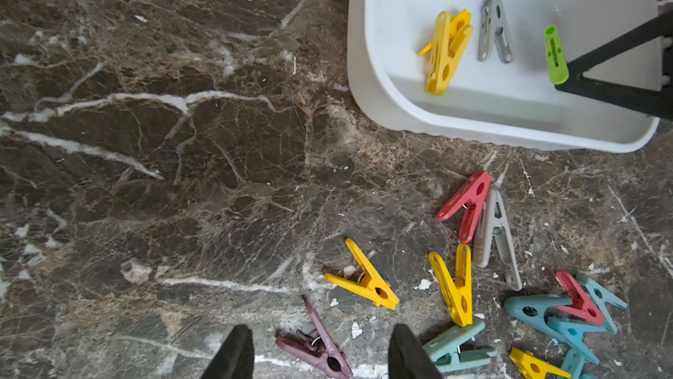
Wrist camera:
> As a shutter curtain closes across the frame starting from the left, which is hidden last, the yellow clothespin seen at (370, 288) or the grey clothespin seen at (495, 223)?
the grey clothespin
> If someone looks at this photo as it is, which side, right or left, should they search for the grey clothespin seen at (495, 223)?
right
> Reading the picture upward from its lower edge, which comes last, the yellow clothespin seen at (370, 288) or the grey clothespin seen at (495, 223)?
the grey clothespin
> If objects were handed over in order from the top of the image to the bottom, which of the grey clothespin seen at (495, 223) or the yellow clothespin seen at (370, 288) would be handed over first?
the grey clothespin
